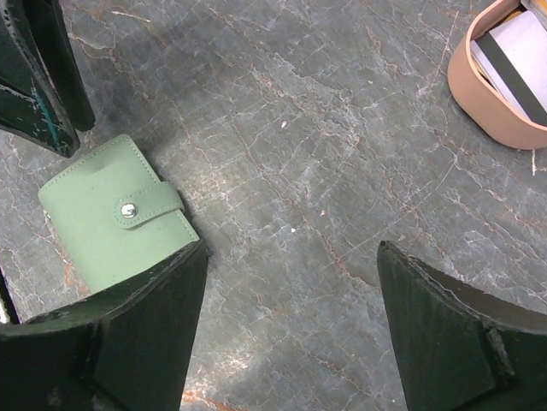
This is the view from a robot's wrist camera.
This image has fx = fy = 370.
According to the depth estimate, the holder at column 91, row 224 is 25 centimeters from the camera.
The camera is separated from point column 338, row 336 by 24 centimeters.
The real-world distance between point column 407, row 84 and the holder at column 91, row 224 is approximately 25 centimeters.
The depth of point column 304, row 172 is 27 centimeters.
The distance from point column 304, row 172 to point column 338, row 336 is 12 centimeters.
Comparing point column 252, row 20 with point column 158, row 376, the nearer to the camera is point column 158, row 376.
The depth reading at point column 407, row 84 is 28 centimeters.
